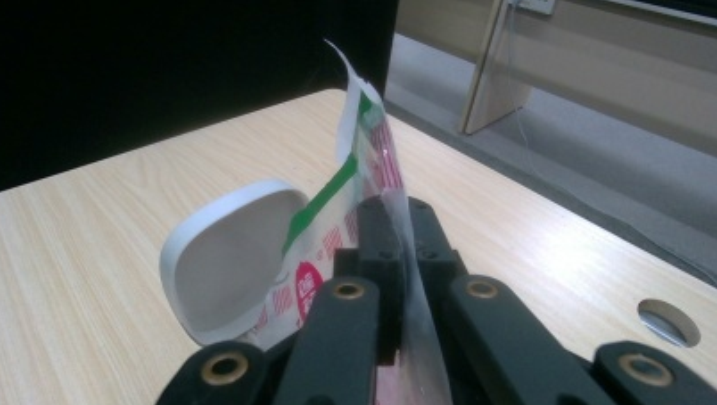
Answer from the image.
I want to know how far the spot at [578, 61] is from the lid at [230, 261].
[A] 1.64 meters
[B] 0.80 meters
[C] 1.15 meters
[D] 2.34 meters
A

Camera-to-spot at [134, 289] range?
[A] 0.33 meters
[B] 0.49 meters
A

What depth would a depth sensor at the camera report for the lid at [230, 261]?
[A] 0.09 meters
[B] 0.63 meters
[C] 0.33 meters
[D] 0.17 meters
D

How far away does the spot at [578, 61] sit from the point where this was shot?
[A] 0.66 meters
[B] 1.44 meters
[C] 3.15 meters
[D] 6.88 meters
B

